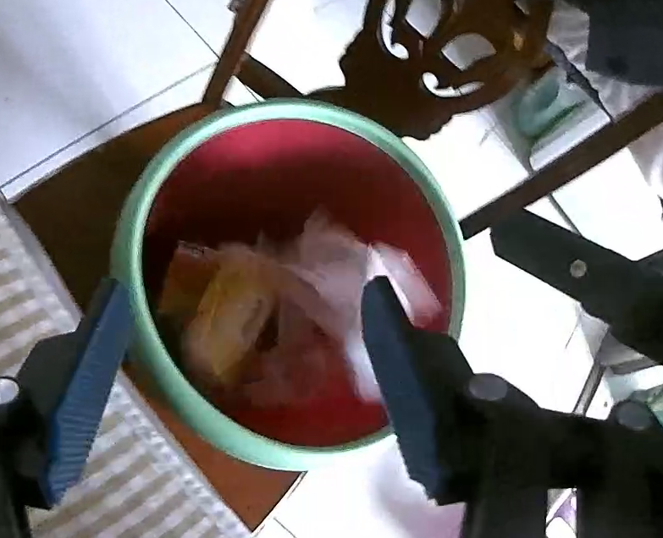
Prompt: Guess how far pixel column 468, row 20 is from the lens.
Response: roughly 41.6cm

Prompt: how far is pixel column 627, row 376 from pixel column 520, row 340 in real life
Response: roughly 42.9cm

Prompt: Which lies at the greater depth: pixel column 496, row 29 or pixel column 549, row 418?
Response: pixel column 496, row 29

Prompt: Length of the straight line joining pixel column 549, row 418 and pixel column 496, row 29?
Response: roughly 42.2cm

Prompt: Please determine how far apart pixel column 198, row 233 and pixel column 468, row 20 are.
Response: roughly 30.8cm

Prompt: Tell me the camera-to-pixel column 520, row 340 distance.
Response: roughly 128.9cm

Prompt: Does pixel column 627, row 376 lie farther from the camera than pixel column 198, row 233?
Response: yes

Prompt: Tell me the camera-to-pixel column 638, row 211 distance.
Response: roughly 143.8cm

